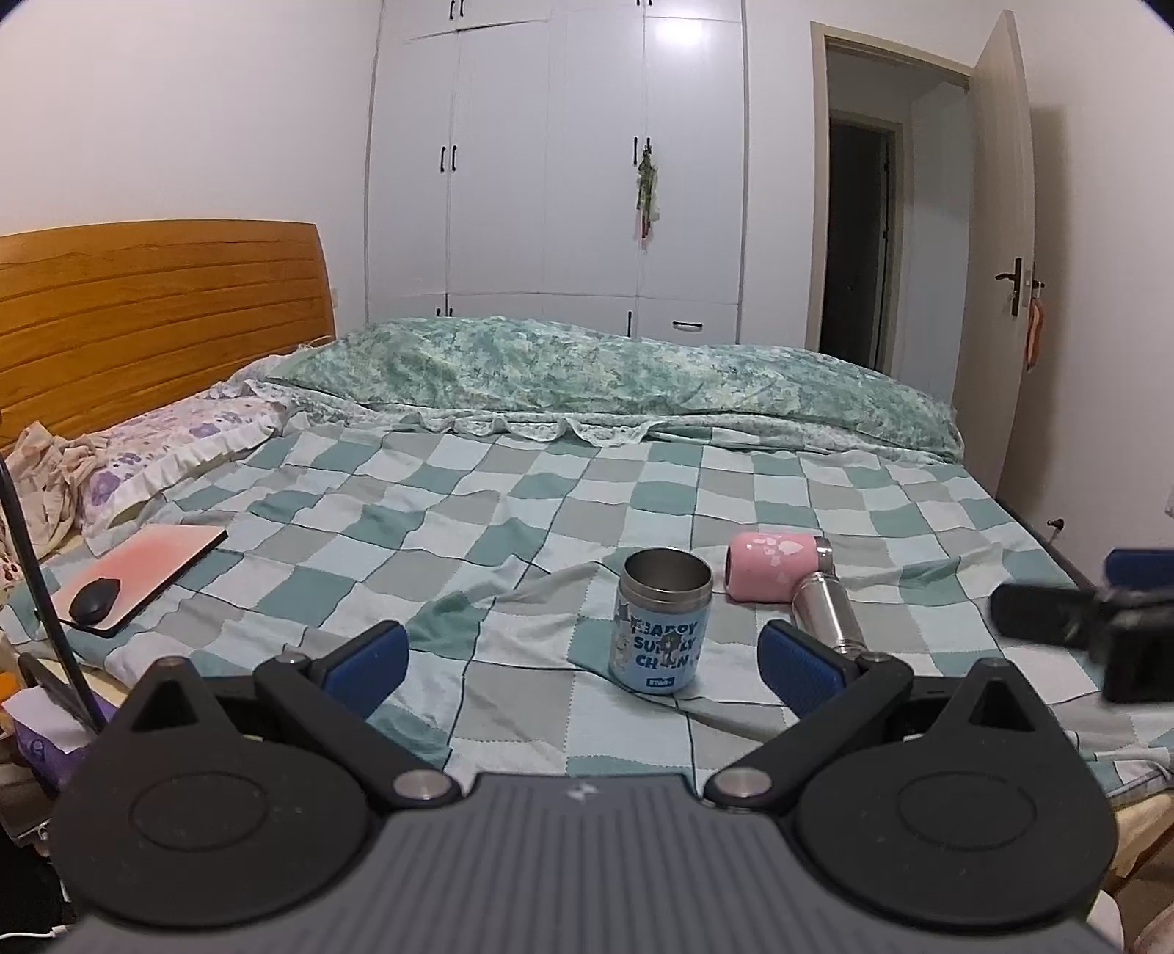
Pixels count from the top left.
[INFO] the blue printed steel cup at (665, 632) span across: 8 cm.
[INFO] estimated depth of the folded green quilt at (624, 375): 120 cm.
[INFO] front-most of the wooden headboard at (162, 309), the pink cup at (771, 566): The pink cup.
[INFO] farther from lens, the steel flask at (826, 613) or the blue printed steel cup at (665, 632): The steel flask.
